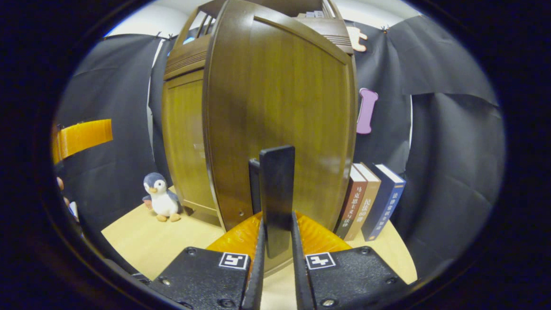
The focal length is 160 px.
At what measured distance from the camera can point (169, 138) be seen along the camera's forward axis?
0.402m

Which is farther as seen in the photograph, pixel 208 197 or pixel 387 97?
pixel 387 97

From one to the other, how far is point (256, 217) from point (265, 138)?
91 mm

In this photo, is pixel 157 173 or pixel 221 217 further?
pixel 157 173

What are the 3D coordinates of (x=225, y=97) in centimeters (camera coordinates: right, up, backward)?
(-4.6, 5.9, -12.5)

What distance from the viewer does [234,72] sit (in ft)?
0.399

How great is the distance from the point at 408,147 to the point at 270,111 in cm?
108.9

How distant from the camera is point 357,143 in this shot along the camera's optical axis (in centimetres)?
87.8

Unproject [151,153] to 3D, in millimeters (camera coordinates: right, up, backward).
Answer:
(-862, 12, -794)

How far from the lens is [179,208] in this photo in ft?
1.832

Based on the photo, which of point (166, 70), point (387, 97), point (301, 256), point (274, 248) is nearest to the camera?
point (301, 256)

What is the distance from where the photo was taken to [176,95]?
35.3cm

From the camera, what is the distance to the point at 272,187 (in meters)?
0.115

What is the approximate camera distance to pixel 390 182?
320 mm

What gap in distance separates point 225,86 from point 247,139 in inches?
2.44

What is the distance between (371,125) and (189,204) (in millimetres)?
1085

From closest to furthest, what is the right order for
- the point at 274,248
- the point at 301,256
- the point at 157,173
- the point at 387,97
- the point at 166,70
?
the point at 301,256 → the point at 274,248 → the point at 166,70 → the point at 157,173 → the point at 387,97

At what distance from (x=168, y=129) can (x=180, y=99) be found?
0.119 m

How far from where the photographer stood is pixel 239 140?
14.2 cm

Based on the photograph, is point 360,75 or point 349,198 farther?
point 360,75

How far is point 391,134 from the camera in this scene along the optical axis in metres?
0.782

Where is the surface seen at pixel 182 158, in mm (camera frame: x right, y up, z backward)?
(-295, -11, -416)

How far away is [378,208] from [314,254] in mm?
433
